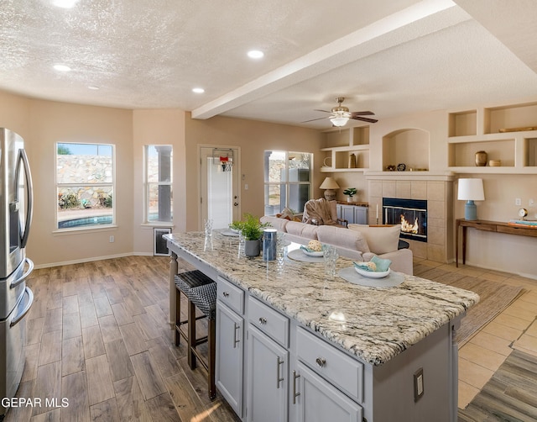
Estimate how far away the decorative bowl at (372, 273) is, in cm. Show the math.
Edge pixels: (355, 271), (390, 272)
Real span ≈ 20.5 cm
Span in the image = sqrt((390 - 355)^2 + (272 - 271)^2) = 35 px
Focal length ≈ 310 px
Distance = focal length * real span / span in the image = 310 * 20.5 / 35 = 181.6 cm
